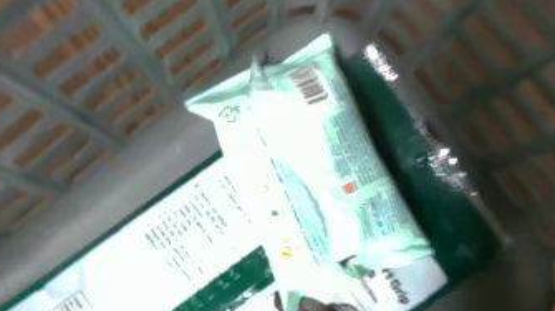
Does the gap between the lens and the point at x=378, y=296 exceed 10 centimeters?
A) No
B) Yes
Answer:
B
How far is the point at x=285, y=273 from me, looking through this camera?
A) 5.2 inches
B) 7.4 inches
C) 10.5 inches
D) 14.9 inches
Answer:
C
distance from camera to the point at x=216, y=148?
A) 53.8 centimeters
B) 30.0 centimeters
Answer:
B
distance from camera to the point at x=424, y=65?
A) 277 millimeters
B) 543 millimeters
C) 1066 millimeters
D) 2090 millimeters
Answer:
A
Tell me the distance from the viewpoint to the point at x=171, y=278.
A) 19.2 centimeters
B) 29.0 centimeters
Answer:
B
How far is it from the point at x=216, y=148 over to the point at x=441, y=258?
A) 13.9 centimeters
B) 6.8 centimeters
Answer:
A
